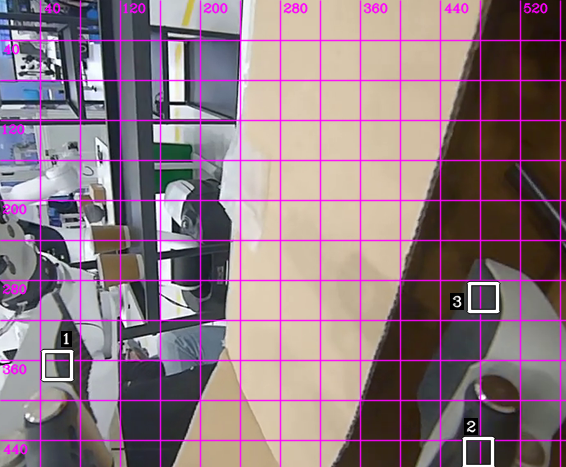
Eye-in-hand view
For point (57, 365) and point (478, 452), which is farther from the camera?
Point (57, 365).
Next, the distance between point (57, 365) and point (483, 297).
0.093 m.
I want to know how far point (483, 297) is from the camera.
0.083 m.
